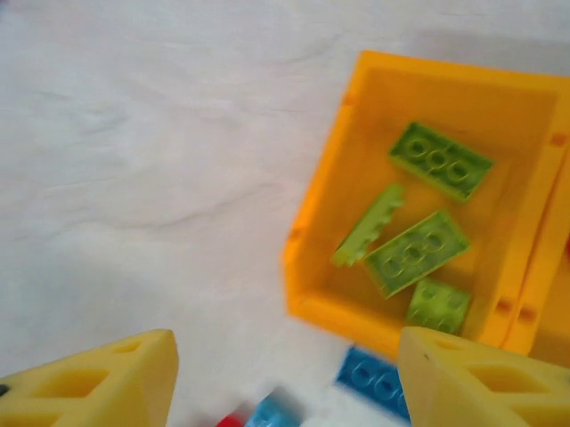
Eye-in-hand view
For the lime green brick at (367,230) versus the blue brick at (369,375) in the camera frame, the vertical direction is up.
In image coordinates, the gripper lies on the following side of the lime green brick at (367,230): left.
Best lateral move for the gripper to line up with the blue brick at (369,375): right.
